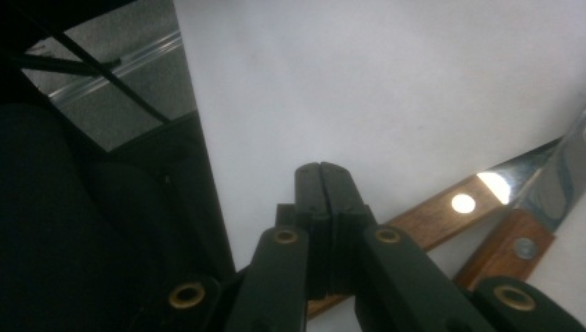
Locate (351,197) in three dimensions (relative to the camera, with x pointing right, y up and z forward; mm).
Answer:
(16, -8, 82)

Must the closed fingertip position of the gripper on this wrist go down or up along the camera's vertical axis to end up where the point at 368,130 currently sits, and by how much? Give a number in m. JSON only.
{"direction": "up", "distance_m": 0.023}

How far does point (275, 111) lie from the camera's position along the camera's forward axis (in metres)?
0.139

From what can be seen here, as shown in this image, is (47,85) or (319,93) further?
(47,85)

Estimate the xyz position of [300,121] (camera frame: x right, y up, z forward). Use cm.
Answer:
(0.4, 2.0, 13.4)

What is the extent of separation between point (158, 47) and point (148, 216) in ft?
3.899

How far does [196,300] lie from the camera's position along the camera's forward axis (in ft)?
0.182

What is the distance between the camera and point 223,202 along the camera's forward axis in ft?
0.422

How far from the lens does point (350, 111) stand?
129 millimetres

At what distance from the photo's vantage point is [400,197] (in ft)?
0.366

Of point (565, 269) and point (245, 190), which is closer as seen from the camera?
point (565, 269)

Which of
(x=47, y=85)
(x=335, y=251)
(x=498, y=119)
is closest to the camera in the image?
(x=335, y=251)

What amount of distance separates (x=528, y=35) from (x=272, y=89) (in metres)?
0.109

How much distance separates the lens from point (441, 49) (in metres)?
0.129

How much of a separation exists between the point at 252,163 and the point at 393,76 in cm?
7.2

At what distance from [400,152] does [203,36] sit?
0.412 ft

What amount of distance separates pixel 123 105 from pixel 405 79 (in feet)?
4.081

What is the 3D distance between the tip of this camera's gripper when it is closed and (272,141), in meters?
0.033

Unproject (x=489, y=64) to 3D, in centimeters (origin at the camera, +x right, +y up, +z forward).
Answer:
(8.1, 4.2, 12.1)

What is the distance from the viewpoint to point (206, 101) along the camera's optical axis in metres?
0.151

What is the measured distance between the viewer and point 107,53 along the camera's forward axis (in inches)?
48.94

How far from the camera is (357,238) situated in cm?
7.3

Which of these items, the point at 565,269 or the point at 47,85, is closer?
the point at 565,269

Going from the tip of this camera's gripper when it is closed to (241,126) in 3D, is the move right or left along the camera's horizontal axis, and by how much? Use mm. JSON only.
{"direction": "left", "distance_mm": 33}

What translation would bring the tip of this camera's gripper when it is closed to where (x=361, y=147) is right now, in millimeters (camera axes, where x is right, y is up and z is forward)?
(19, 16, 10)

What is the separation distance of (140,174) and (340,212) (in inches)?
7.11

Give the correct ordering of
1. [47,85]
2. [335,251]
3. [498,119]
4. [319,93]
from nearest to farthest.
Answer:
[335,251] < [498,119] < [319,93] < [47,85]
